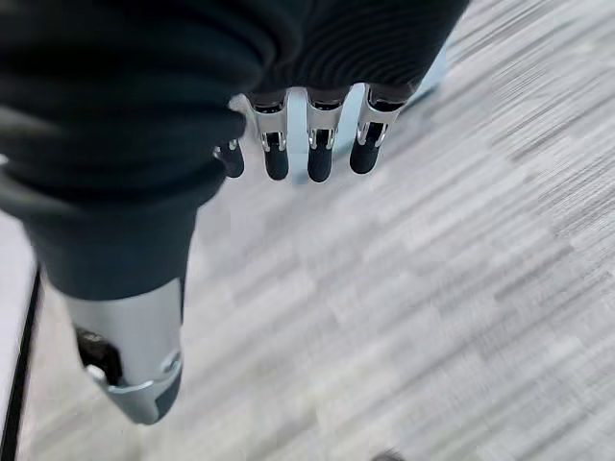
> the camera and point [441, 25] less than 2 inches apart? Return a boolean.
false
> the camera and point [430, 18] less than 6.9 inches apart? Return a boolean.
true
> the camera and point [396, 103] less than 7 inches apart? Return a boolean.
true
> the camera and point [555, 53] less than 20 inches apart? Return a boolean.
false
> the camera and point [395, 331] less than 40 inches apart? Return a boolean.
true
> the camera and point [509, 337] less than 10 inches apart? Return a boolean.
false
